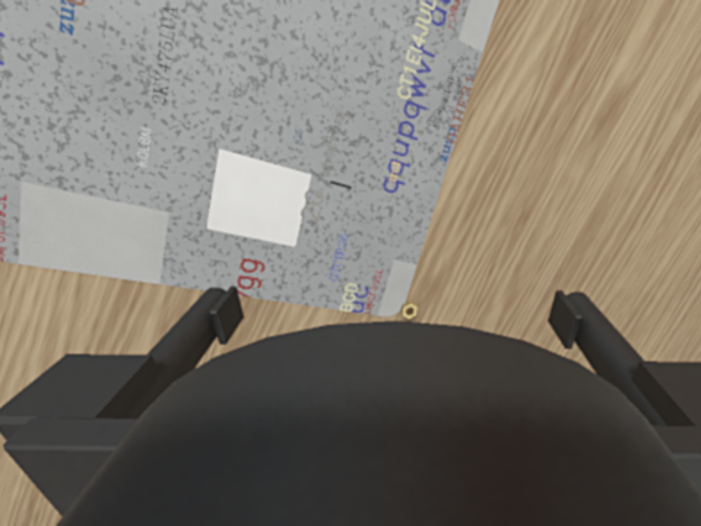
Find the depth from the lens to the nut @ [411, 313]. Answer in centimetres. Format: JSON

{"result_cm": 22.8}

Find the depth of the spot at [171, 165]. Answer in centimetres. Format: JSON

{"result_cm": 18.4}

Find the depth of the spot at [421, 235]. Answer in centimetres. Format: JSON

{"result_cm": 21.5}

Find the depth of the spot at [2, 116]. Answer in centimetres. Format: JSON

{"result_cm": 17.0}

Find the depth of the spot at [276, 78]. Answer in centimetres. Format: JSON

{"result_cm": 17.8}

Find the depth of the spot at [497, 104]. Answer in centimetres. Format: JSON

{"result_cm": 19.7}

